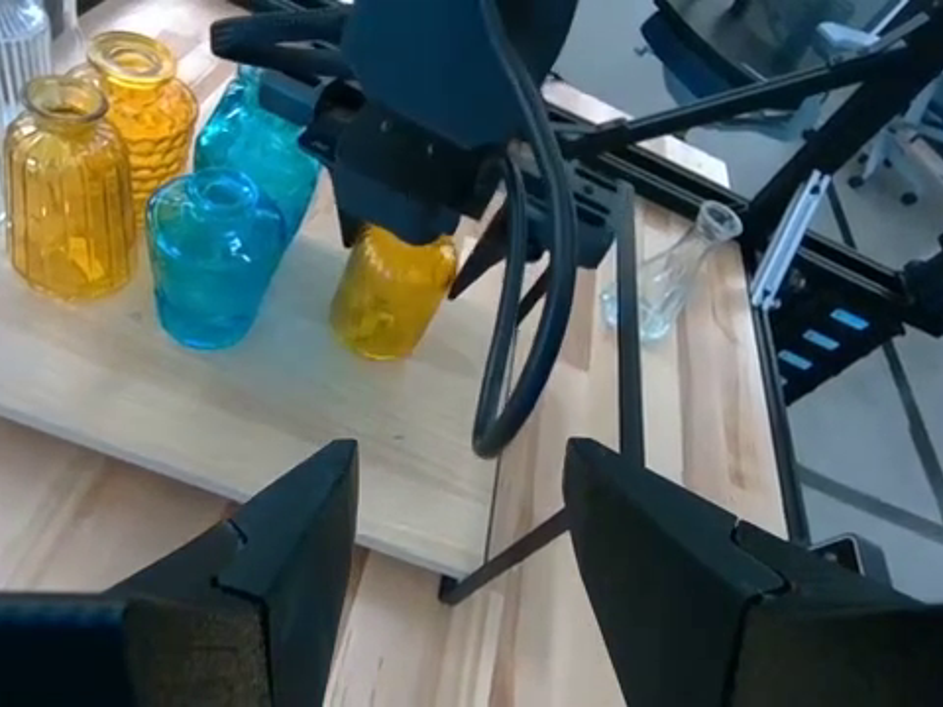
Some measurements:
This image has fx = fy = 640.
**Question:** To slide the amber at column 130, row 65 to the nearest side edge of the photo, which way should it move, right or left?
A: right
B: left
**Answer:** B

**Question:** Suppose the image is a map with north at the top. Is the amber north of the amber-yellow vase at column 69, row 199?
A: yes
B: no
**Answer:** A

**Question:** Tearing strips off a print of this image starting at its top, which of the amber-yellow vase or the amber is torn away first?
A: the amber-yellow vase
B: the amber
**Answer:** B

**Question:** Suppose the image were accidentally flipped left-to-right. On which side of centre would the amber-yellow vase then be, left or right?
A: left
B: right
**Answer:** B

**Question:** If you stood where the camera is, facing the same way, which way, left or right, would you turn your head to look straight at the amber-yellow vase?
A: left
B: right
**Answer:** A

